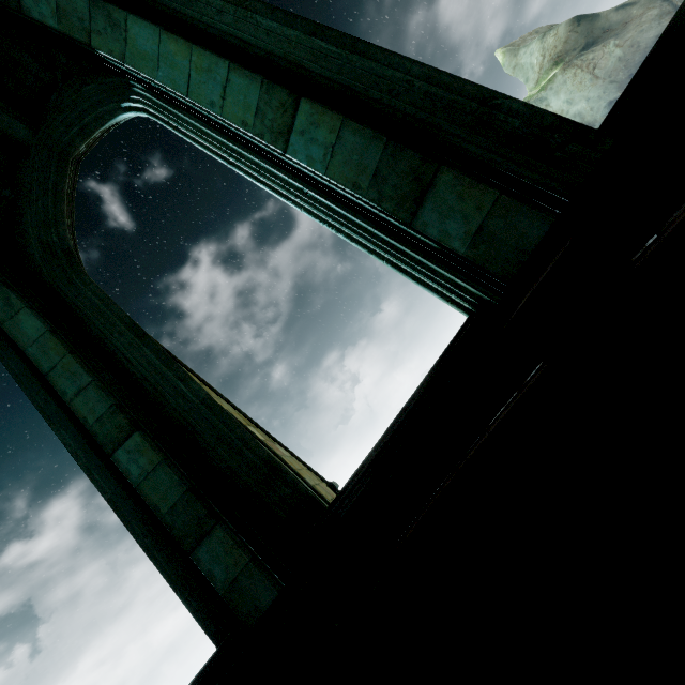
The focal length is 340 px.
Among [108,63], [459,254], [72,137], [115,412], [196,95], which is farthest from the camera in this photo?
[72,137]

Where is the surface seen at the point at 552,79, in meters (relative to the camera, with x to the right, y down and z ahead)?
(21.97, -27.45, 35.78)

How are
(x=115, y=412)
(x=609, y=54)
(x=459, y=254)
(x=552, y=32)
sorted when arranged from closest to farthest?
(x=459, y=254)
(x=115, y=412)
(x=609, y=54)
(x=552, y=32)

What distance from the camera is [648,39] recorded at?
98.0 feet

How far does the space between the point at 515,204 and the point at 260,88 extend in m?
2.10

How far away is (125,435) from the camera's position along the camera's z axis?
3.24 m

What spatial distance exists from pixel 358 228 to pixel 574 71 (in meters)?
46.6

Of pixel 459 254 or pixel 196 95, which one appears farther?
pixel 196 95

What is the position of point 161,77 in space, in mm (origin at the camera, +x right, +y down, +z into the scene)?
(-1667, -2434, 3146)

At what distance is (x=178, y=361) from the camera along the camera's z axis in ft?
22.8

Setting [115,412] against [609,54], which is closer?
[115,412]

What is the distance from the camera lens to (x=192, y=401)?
3607 millimetres

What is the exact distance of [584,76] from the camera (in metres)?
33.5

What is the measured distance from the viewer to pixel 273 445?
6820 millimetres

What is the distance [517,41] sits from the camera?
3972cm

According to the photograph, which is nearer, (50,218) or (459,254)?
(459,254)

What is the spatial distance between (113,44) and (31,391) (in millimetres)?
3686

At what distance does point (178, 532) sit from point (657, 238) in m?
3.71

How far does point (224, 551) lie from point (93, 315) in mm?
3153

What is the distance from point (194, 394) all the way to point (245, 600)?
195 centimetres

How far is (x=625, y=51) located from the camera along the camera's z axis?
3089 cm

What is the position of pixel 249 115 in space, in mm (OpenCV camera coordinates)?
(-744, -1829, 2754)

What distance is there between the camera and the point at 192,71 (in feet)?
9.66
